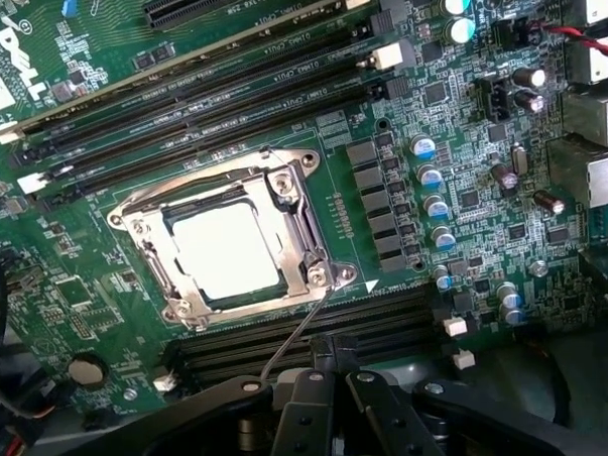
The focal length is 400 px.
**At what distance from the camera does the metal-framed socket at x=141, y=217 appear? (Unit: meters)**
0.176

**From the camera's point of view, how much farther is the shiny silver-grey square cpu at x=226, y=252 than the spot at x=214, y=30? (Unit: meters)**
0.031

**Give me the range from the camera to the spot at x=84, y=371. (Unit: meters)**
0.223

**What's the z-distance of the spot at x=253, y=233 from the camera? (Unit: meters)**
0.172

